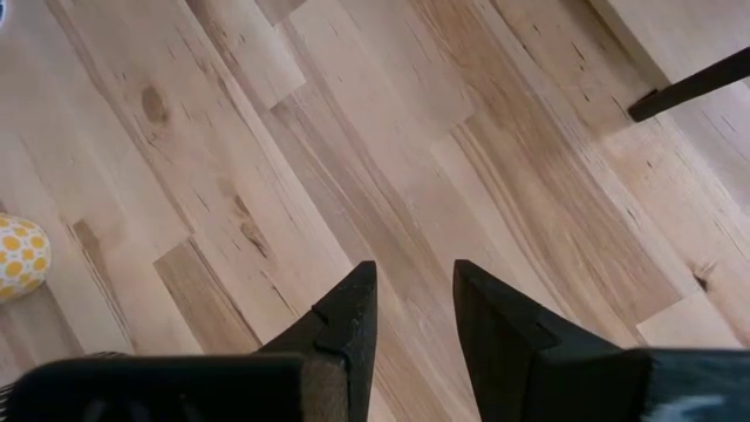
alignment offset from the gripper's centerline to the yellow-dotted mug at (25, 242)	Left: 27.4 cm / down: 6.3 cm.
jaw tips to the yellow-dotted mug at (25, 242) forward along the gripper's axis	15.6 cm.
